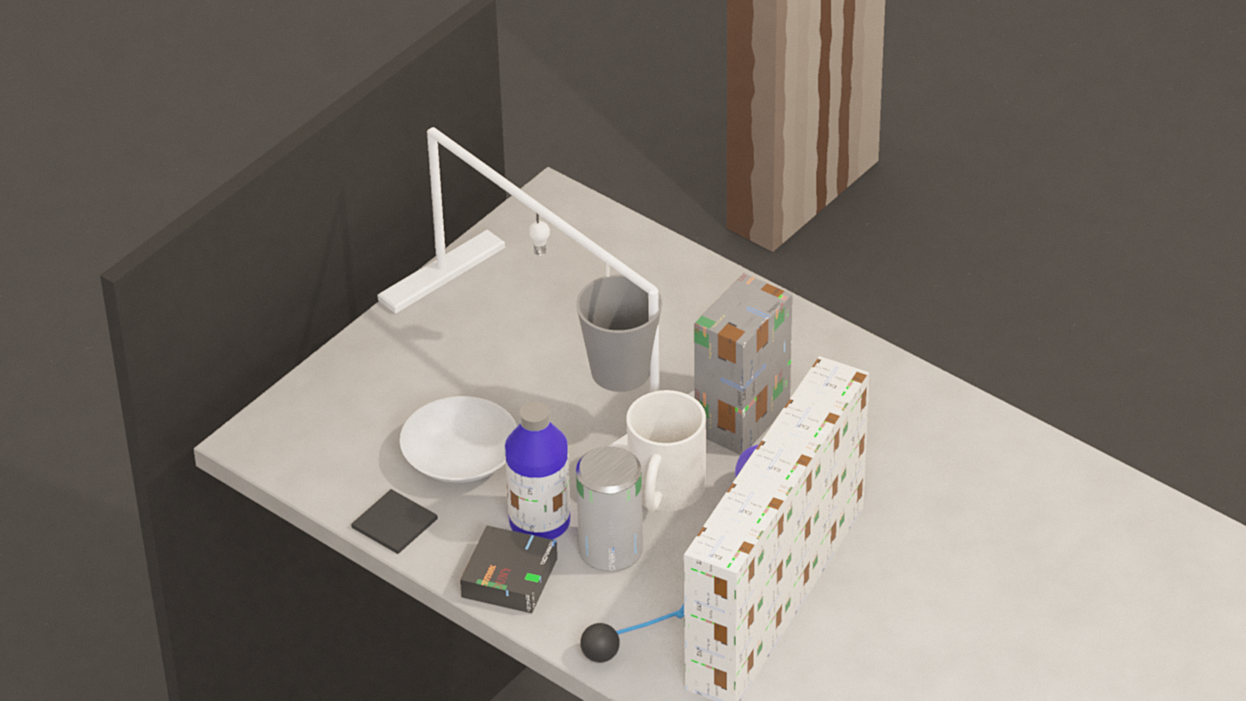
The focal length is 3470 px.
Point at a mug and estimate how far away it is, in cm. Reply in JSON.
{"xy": [668, 448], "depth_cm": 354.6}
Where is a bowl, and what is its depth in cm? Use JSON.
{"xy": [457, 439], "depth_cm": 368.6}
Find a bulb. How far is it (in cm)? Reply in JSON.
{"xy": [539, 237], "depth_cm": 365.9}
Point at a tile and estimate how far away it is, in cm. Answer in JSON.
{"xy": [394, 521], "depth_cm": 359.5}
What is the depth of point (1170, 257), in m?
5.269
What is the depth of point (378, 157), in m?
3.873
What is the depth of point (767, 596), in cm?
339.1
